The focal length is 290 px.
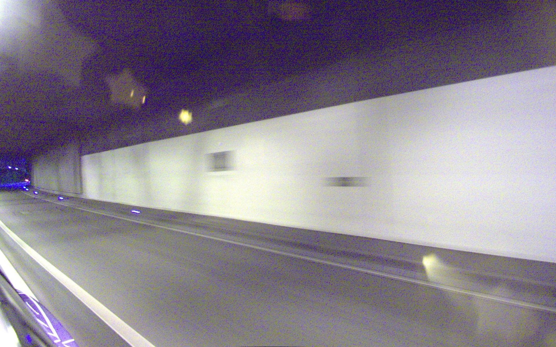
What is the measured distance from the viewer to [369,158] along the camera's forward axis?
5744 mm

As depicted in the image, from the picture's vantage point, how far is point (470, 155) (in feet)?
15.3

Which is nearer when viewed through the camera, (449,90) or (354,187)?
(449,90)

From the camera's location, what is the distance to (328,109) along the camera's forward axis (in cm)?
632

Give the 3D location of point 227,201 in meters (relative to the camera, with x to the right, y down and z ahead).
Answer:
(-1.40, 0.84, 8.72)

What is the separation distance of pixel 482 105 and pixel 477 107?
0.24 ft

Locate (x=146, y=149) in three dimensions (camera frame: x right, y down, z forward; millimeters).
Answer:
(-5329, -951, 12150)

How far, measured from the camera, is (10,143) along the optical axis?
25901mm

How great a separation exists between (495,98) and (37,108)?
17712mm

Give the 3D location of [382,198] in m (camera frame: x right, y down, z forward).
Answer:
(2.09, 0.49, 5.57)

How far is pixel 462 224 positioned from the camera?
4.76 m

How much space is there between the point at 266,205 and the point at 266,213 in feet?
0.66

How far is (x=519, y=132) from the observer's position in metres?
4.25

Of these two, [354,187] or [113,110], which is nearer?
[354,187]

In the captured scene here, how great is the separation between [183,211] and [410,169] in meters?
7.84

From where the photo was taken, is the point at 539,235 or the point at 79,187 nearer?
the point at 539,235

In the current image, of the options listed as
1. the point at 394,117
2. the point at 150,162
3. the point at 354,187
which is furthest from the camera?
the point at 150,162

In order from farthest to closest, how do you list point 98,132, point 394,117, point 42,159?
point 42,159
point 98,132
point 394,117

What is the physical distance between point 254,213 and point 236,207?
739 mm

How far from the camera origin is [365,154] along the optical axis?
19.0ft

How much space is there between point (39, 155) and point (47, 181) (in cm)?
624

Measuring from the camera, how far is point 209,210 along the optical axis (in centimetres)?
930

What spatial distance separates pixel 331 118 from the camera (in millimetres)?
6290
